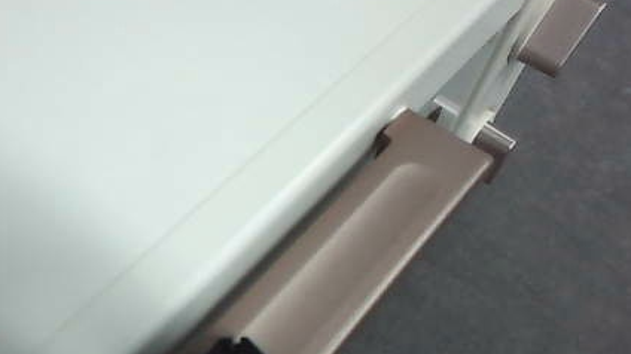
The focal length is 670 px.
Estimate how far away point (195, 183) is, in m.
0.15
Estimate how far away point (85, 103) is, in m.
0.16
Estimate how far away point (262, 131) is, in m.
0.16
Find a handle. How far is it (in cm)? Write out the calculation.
Position in the image: (356, 255)
Edge pixels: (315, 218), (390, 281)
Span in pixels = sqrt((390 - 315)^2 + (281 - 218)^2) = 98 px
Real span ≈ 2.3 cm
Distance from the camera = focal length * real span / span in pixels = 670 * 2.3 / 98 = 15.7 cm
